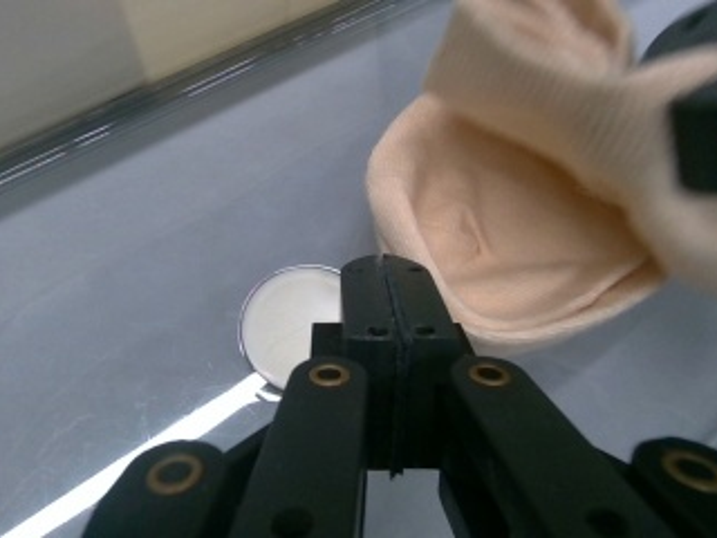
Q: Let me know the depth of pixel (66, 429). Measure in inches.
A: about 4.6 inches
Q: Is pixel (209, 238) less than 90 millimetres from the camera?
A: no
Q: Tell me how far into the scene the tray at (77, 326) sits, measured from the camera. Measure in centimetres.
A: about 12.9 centimetres
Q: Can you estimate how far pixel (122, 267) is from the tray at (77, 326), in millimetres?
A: about 20 millimetres
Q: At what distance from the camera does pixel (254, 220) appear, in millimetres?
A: about 149 millimetres
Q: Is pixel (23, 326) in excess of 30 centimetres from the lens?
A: no
